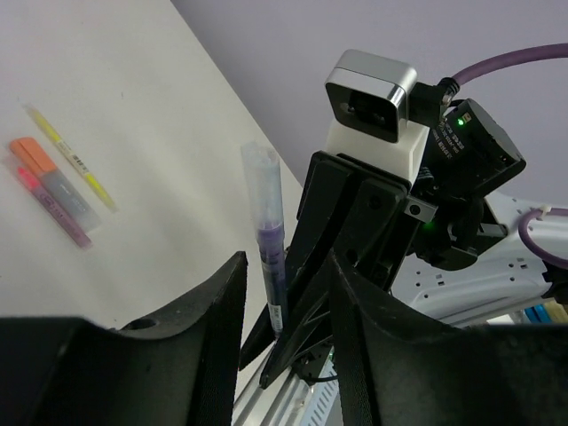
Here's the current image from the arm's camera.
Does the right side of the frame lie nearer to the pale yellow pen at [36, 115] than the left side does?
No
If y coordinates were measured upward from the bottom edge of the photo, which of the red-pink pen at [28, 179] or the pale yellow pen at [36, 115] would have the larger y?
The pale yellow pen
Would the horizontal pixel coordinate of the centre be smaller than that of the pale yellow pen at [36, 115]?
No
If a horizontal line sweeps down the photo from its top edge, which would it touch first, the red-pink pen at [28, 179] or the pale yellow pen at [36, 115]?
The pale yellow pen
